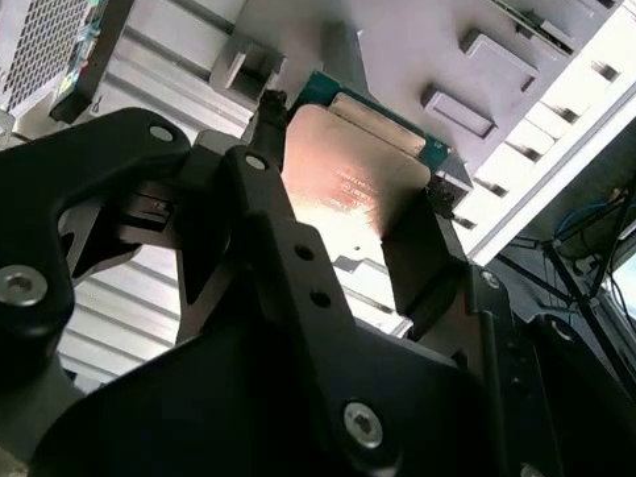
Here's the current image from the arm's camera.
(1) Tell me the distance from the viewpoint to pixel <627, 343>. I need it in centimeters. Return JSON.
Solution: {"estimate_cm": 112.5}
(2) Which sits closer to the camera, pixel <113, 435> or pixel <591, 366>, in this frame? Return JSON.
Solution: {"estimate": "pixel <113, 435>"}
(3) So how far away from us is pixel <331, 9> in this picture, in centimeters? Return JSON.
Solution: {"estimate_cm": 34.7}
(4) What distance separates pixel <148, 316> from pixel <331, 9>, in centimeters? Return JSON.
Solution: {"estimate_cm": 34.6}
